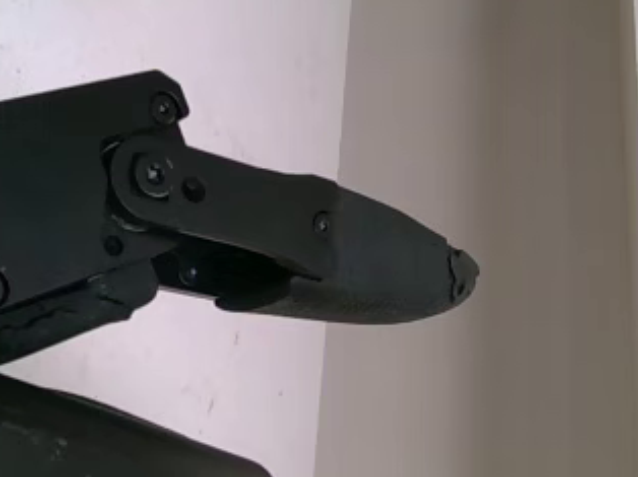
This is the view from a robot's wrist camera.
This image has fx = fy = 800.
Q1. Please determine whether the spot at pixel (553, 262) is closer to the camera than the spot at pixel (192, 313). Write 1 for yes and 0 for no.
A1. 0

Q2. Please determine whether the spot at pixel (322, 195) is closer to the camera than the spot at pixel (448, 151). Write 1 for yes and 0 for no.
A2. 1

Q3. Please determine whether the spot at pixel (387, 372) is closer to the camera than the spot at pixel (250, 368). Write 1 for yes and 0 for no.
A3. 0

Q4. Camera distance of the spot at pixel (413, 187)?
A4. approx. 73.6 cm

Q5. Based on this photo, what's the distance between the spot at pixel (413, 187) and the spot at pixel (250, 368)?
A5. approx. 34.9 cm

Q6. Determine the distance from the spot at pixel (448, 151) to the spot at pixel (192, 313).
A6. approx. 42.1 cm

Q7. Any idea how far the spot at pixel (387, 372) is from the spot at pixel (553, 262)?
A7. approx. 16.6 cm

